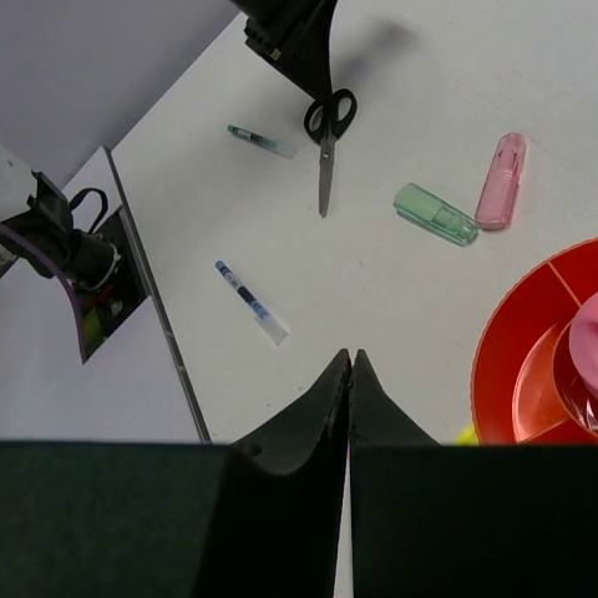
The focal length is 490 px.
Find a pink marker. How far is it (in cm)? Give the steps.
Pixel: (498, 196)
Edges: (487, 177), (517, 186)
Apparent size = sqrt((517 - 487)^2 + (186 - 177)^2) = 31 px
Actual size: about 2.4 cm
Depth = focal length * actual size / apparent size = 490 * 2.4 / 31 = 37.9 cm
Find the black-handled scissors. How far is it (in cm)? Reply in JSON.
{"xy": [327, 123], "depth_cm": 52.4}
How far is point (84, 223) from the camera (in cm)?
73.5
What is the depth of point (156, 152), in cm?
71.5
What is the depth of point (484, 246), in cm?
38.1
